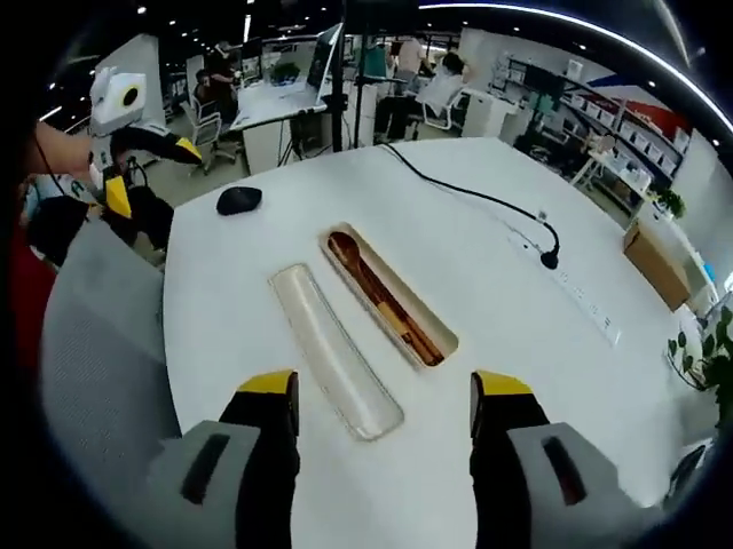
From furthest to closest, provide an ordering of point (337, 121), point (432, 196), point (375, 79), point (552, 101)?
point (552, 101) > point (375, 79) > point (337, 121) > point (432, 196)

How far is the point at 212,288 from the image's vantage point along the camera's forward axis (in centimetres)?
28.7

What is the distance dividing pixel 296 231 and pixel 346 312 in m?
0.173

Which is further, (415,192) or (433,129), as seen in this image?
(433,129)

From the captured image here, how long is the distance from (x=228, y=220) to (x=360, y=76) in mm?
1715

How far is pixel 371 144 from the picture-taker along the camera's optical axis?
6.941 ft

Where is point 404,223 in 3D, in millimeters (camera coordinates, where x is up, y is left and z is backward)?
(73, -44, -401)

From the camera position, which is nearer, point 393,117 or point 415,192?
point 415,192

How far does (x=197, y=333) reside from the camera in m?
0.239

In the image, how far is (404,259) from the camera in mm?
346

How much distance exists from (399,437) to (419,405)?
4.0 centimetres

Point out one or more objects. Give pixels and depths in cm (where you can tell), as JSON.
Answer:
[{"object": "grey chair", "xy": [104, 343]}, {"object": "brown wooden spoon", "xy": [348, 255], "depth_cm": 32.2}, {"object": "open beige cutlery case", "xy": [391, 297], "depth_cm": 28.8}, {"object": "white table", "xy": [480, 251], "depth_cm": 37.0}, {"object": "black plug", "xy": [551, 257], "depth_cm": 35.1}, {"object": "black mouse", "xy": [238, 200], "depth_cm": 39.2}]

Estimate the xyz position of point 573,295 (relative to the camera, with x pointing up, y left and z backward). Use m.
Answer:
(-0.050, -0.337, -0.318)

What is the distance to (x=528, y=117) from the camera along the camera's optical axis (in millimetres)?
3021

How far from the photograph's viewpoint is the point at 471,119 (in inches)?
115.94

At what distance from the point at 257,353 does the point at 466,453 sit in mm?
249

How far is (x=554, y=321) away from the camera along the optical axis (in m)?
0.283

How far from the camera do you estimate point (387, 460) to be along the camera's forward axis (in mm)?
174
